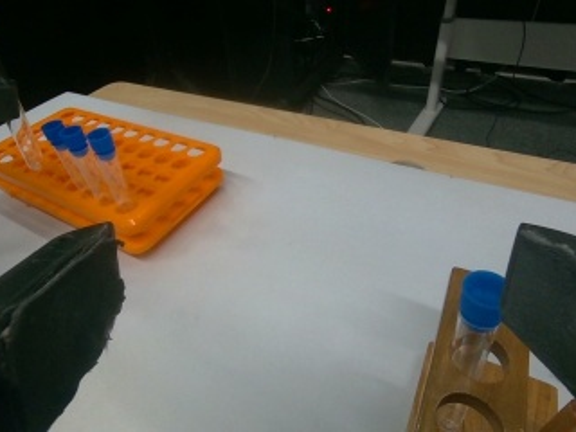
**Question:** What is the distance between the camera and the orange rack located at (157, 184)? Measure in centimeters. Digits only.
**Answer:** 33.1

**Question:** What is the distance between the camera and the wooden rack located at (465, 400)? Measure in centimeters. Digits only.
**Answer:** 15.2

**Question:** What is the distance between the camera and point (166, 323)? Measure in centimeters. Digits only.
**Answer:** 28.3

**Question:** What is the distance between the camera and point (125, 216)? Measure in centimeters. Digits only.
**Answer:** 30.2

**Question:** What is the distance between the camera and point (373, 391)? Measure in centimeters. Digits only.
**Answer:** 23.8

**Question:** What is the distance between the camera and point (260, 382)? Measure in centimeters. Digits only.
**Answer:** 24.6

